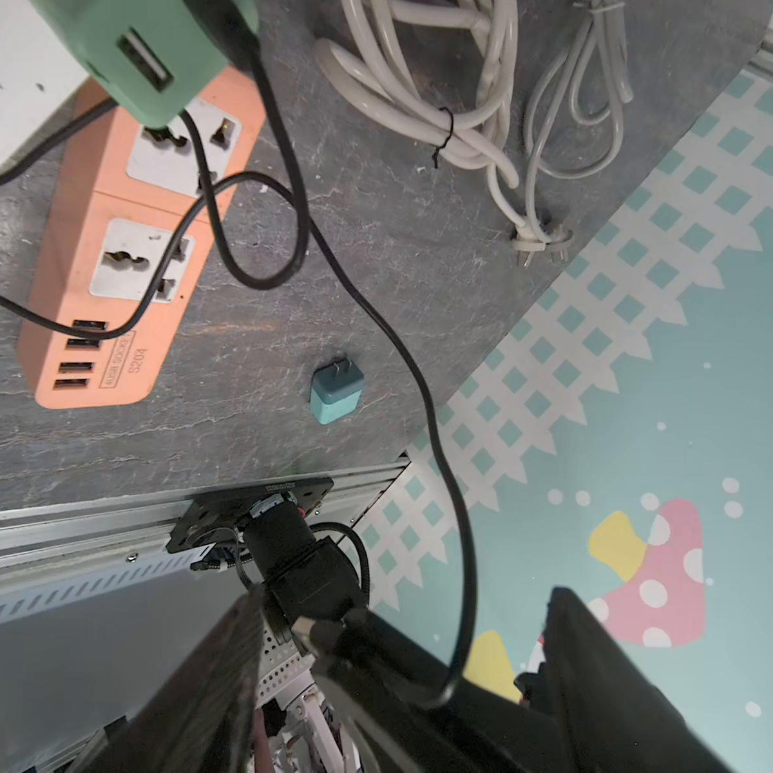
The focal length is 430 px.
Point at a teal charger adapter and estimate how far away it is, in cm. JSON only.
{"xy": [340, 379], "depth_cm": 37.1}
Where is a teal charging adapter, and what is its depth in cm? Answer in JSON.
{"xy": [143, 46], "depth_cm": 9.7}
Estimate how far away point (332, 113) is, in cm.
22.2
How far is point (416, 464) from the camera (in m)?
0.740
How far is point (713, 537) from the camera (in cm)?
54.2
